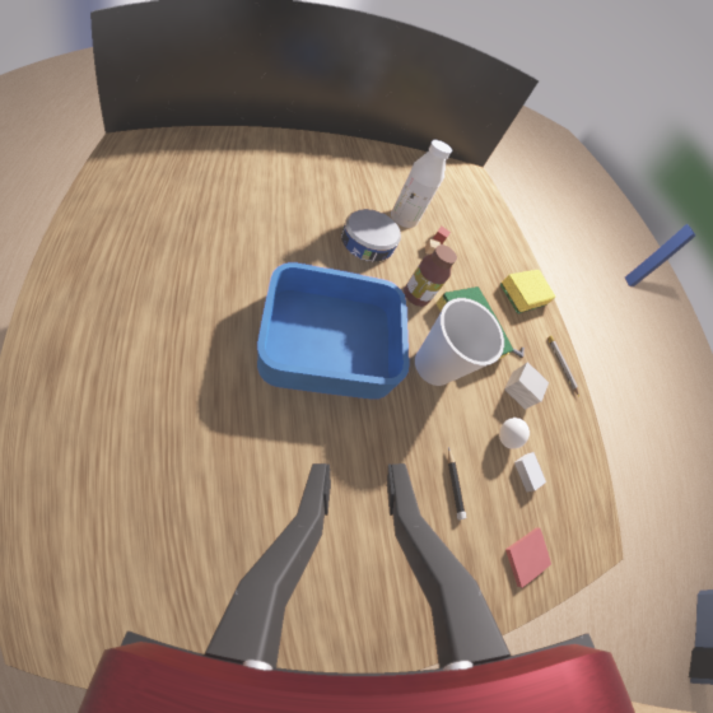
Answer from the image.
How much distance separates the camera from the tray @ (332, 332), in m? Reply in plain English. In this image, the depth of the tray @ (332, 332) is roughly 0.415 m.
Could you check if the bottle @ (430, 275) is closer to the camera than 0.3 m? no
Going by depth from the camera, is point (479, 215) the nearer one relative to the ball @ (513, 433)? no
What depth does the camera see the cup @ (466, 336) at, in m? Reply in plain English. The image puts the cup @ (466, 336) at a depth of 0.413 m.
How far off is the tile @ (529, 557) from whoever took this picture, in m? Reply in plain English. From where the picture was taken, the tile @ (529, 557) is about 0.346 m away.
